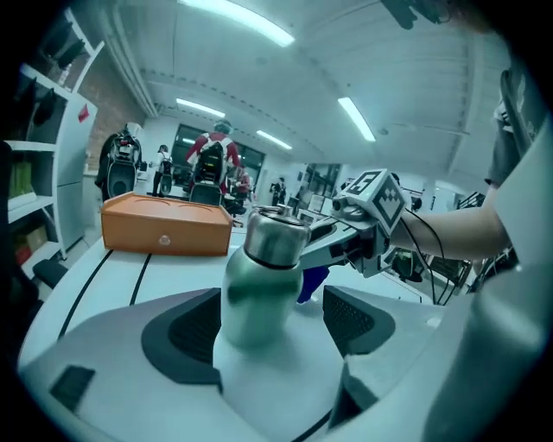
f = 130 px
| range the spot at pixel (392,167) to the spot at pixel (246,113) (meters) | 4.24 |
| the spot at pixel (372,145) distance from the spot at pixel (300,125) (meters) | 1.90 |
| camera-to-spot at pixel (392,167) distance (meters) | 2.87 |
